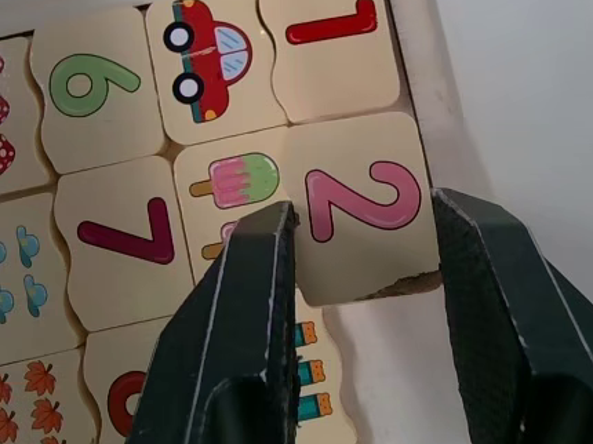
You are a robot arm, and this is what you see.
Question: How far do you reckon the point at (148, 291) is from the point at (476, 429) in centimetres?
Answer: Somewhere around 7.4cm.

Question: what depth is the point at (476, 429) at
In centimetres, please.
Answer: Estimated at 7.9cm.

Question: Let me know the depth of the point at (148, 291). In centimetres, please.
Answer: 12.1cm, roughly.

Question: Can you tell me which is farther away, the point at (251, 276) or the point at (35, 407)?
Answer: The more distant is the point at (35, 407).

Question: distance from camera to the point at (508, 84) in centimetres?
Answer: That's 11.7cm.

